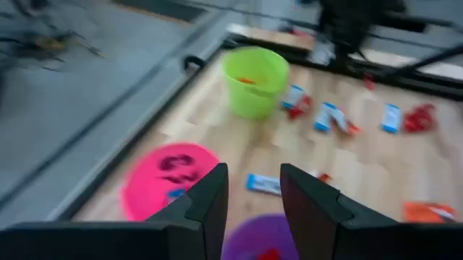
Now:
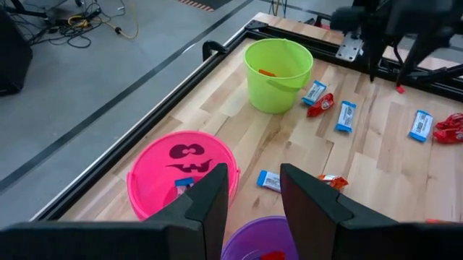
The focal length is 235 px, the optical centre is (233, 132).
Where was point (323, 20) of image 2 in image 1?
[294, 27]
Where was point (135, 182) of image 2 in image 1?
[127, 197]
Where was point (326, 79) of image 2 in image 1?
[302, 83]
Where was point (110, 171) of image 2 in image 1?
[98, 190]
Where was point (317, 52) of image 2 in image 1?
[291, 57]
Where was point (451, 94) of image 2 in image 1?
[414, 88]
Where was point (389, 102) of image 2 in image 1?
[361, 99]
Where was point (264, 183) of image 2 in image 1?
[252, 186]
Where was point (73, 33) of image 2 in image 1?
[46, 56]
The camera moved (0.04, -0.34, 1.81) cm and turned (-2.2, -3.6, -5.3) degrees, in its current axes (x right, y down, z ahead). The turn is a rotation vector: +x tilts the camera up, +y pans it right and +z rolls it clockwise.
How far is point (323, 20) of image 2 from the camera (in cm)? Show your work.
Same point in image 1: (294, 27)
Lens distortion: small
Corrected for the turn = (294, 27) rotated by (2.2, 3.6, 5.3) degrees = (322, 21)
Disparity in x = 322 - 323 = -1 px, too small to triangulate
Estimated depth ≈ 173.8 cm
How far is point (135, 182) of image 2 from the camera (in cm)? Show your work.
Same point in image 1: (127, 197)
Lens distortion: small
Corrected for the turn = (127, 197) rotated by (2.2, 3.6, 5.3) degrees = (140, 177)
Disparity in x = 140 - 135 = 5 px, too small to triangulate
Estimated depth ≈ 32.4 cm
